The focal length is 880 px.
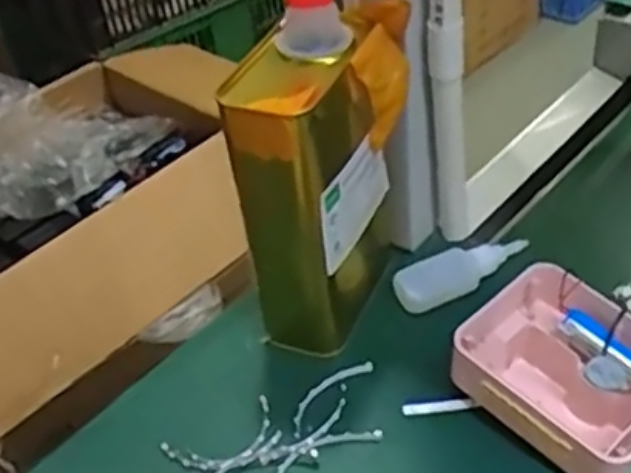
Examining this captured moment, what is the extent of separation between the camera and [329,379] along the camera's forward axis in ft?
1.913

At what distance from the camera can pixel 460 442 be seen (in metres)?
0.543

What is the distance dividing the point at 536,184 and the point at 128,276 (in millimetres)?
711

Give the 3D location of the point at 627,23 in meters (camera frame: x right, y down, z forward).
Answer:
(0.333, -0.228, 0.926)

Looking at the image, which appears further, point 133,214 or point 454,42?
point 133,214

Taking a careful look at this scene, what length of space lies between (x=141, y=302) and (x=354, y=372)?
82.0cm

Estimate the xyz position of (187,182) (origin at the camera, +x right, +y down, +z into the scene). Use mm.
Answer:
(-197, -83, 1368)

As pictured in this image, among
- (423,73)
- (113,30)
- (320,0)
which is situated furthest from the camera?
(113,30)

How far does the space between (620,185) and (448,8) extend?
1.202ft

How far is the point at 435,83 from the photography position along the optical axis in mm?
580

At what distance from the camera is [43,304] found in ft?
4.243

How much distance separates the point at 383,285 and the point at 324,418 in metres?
0.114

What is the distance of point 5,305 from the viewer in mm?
1261

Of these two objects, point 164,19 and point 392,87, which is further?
point 164,19

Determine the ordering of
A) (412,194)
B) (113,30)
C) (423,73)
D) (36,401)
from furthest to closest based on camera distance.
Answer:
(113,30) > (36,401) > (412,194) > (423,73)

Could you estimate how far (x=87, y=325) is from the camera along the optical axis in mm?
1346

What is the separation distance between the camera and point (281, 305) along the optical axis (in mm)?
609

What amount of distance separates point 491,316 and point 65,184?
0.982 m

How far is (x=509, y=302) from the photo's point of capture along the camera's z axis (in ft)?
1.880

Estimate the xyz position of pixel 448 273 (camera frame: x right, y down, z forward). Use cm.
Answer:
(9.7, 2.7, 63.2)

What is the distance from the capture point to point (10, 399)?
1.331m

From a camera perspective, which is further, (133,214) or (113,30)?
(113,30)

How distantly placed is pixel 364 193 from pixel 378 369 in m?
0.125
